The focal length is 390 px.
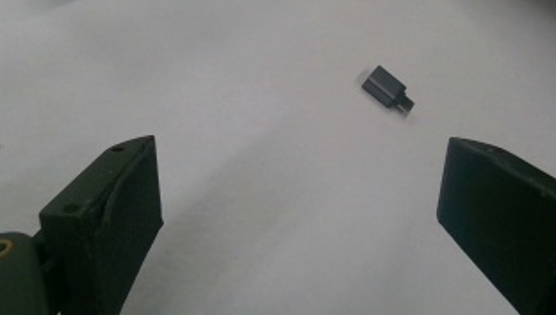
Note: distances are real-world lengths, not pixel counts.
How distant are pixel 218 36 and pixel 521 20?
22.9 cm

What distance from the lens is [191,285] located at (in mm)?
126

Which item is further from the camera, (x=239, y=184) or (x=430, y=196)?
(x=430, y=196)

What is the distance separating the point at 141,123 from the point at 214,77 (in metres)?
0.039

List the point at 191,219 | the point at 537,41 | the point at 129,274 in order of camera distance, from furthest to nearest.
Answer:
the point at 537,41, the point at 191,219, the point at 129,274

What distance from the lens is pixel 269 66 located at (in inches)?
7.05

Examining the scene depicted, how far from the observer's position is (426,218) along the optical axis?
172 millimetres

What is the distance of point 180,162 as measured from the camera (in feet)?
0.470

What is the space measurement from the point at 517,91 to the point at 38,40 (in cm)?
25.7

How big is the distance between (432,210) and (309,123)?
0.220 ft

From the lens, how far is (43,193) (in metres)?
0.122

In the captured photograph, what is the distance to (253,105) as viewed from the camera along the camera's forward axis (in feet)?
0.545

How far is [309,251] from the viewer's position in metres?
0.146

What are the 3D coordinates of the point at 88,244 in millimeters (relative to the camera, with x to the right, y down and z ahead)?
(-31, 14, 62)

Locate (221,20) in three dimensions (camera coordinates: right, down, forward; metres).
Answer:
(-0.027, -0.065, 0.181)

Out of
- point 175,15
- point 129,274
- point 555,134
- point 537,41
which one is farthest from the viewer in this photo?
point 537,41

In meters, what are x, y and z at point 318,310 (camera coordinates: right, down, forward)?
(0.014, 0.054, 0.138)

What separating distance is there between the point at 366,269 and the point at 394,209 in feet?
0.104

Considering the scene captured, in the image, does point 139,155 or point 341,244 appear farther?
point 341,244

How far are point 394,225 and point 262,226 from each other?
5.9 centimetres

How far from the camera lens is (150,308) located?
11.9 centimetres

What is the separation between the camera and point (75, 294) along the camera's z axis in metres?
0.064

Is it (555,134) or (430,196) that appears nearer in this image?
(430,196)
